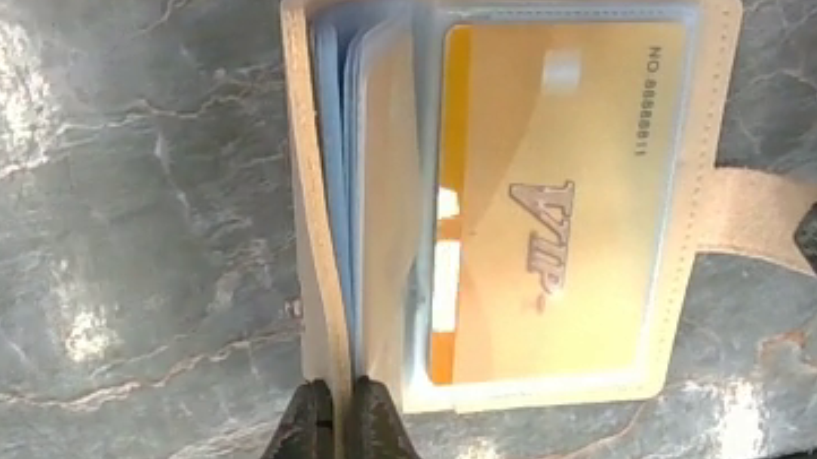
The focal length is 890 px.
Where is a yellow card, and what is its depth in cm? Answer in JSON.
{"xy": [560, 111], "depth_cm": 19.7}
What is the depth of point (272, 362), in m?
0.216
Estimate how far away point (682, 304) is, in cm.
23.1
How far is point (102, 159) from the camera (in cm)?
18.9
